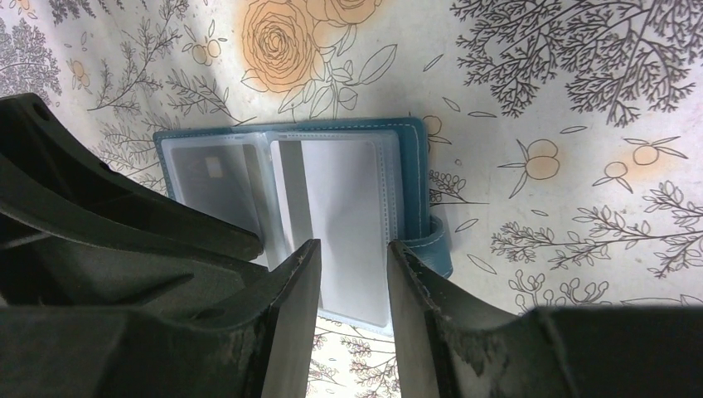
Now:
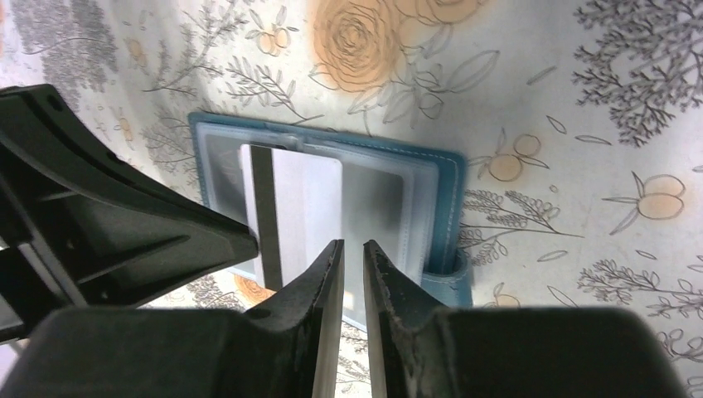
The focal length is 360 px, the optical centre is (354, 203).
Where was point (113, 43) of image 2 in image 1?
[55, 66]
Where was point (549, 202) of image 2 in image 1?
[456, 175]
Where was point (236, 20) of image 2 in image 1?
[172, 35]
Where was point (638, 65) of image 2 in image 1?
[505, 48]
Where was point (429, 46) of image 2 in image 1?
[340, 45]
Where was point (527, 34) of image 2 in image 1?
[417, 28]
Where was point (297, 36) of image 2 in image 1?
[226, 46]
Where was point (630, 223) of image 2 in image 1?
[522, 186]
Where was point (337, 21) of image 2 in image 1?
[261, 29]
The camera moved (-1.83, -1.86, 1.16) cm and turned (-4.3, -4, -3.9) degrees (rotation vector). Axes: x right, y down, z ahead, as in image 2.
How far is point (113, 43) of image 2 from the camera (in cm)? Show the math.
In image 1: (55, 66)
Lens distortion: small
Corrected for the turn = (55, 66) rotated by (4.3, 4, 3.9) degrees = (97, 23)
Parallax in y = 23 - 43 = -20 px
Pixels from centre = 23 - 203 = -180 px
Depth = (focal length · move down - pixels from centre · move ahead) / parallax = (360 · (-1.86) - (-180) · 1.16) / (-20) = (-669.6 - (-208.8)) / (-20) = -460.8 / (-20) = 23.0 cm
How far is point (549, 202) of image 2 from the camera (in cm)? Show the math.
In image 1: (456, 175)
Lens distortion: small
Corrected for the turn = (456, 175) rotated by (4.3, 4, 3.9) degrees = (487, 155)
Parallax in x = 487 - 549 = -62 px
Pixels from centre = 487 - 354 = 133 px
Depth = (focal length · move right - pixels from centre · move ahead) / parallax = (360 · (-1.83) - 133 · 1.16) / (-62) = (-658.8 - 154.28) / (-62) = -813.08 / (-62) = 13.1 cm
